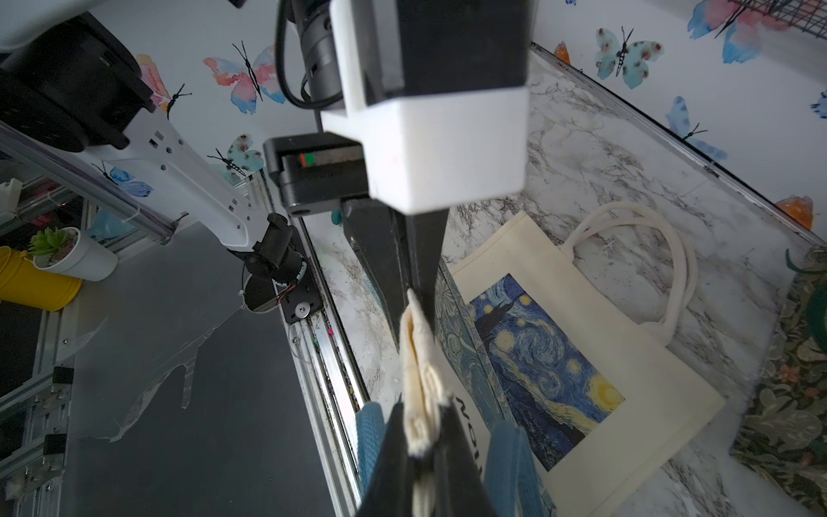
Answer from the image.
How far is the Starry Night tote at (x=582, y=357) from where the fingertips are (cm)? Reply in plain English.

Close to 42.6 cm.

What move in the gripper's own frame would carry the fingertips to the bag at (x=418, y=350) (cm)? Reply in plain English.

Roughly 0.0 cm right, 1.6 cm up and 1.4 cm forward.

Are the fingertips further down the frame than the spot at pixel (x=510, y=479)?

No.

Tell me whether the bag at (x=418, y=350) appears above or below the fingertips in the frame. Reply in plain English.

The bag at (x=418, y=350) appears above the fingertips in the frame.

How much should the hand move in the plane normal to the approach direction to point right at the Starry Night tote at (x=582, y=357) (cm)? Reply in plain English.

The in-plane displacement from the gripper axis to the Starry Night tote at (x=582, y=357) amounts to 24.5 cm right and 22.9 cm down.

